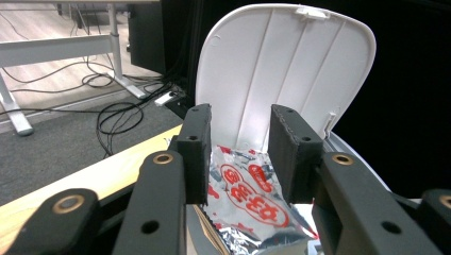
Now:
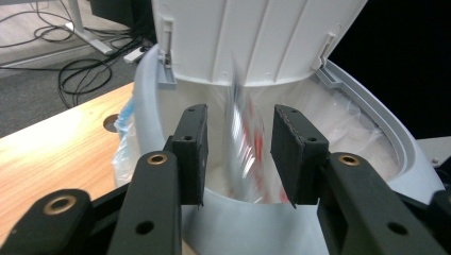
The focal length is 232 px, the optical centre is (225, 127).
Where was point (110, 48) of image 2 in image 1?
[143, 92]
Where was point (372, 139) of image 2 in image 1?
hidden
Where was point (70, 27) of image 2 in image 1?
[111, 74]
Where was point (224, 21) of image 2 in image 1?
[246, 109]
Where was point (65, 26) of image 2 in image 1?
[107, 73]
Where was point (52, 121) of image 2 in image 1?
[98, 166]
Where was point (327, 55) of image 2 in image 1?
[330, 129]
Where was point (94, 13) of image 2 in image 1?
[132, 62]
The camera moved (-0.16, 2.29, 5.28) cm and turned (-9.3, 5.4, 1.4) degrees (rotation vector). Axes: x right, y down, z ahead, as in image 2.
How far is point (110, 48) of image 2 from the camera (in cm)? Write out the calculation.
In image 1: (143, 92)
Lens distortion: small
Without the rotation = (143, 92) rotated by (9.3, -5.4, -1.4) degrees = (112, 52)
Disparity in y = 52 - 48 = 4 px, too small to triangulate
Estimated depth ~ 168.5 cm
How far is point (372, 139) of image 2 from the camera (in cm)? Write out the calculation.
In image 1: hidden, so can't triangulate
Estimated depth ~ 18.6 cm
